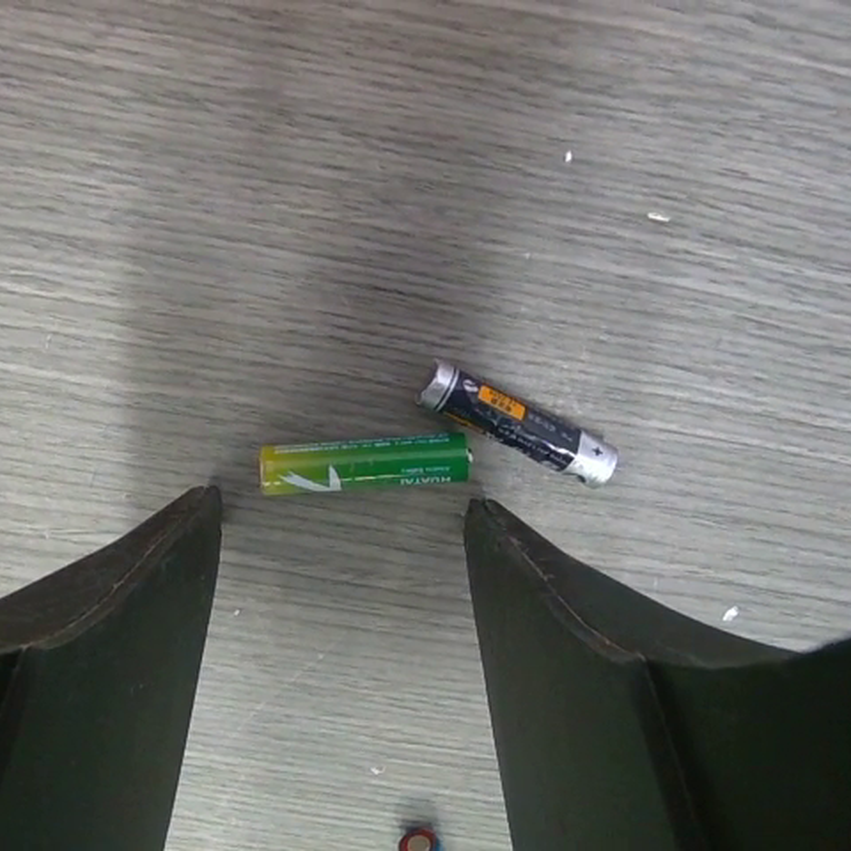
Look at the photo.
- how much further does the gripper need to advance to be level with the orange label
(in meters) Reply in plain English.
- The gripper's remaining advance to be level with the orange label is 0.010 m.
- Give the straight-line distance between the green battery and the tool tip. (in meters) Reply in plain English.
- Measured at the fingertips, my distance to the green battery is 0.015 m.
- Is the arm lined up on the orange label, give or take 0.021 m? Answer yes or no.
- No
